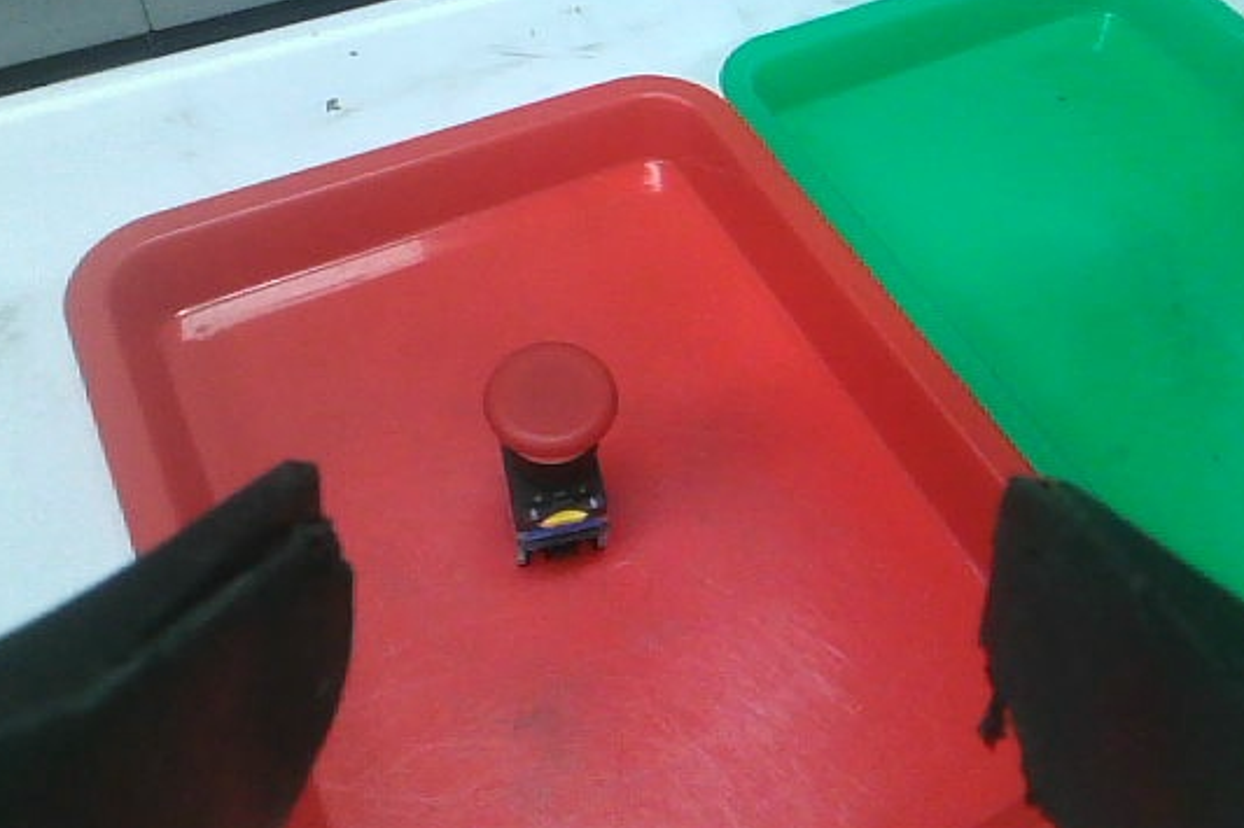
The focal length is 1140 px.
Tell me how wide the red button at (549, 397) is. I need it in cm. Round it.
~4 centimeters
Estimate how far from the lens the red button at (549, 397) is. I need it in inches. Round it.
~13 inches
